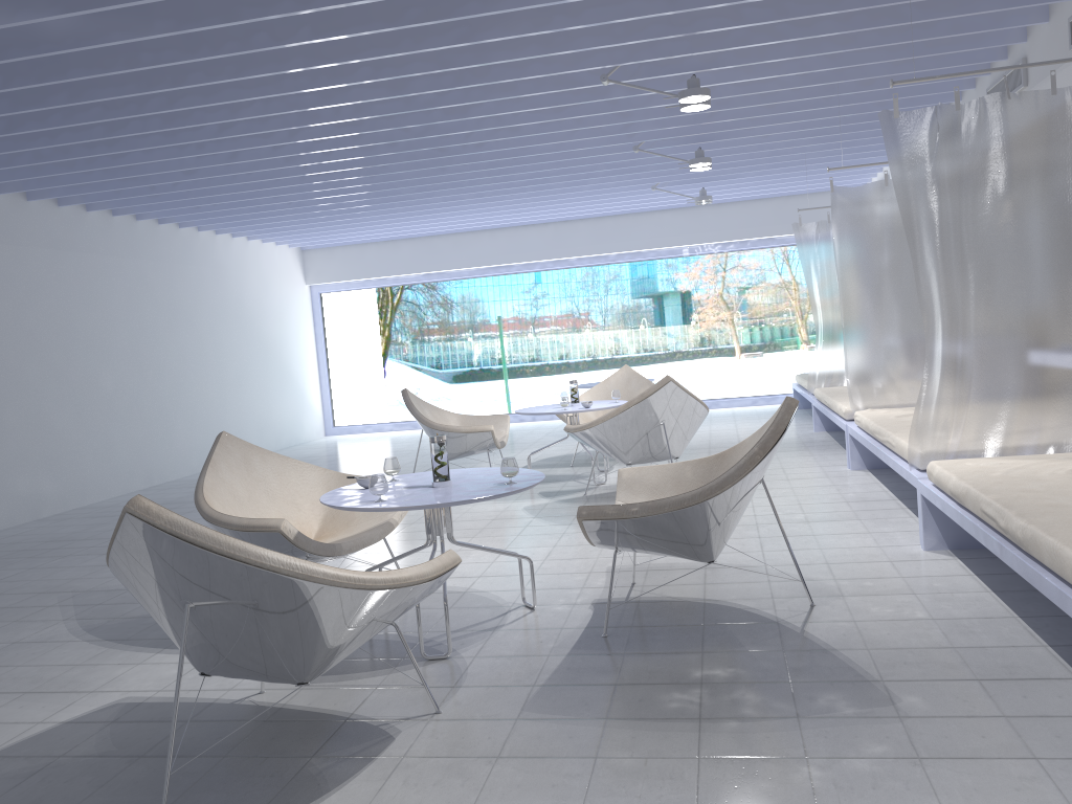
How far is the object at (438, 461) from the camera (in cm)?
338.5
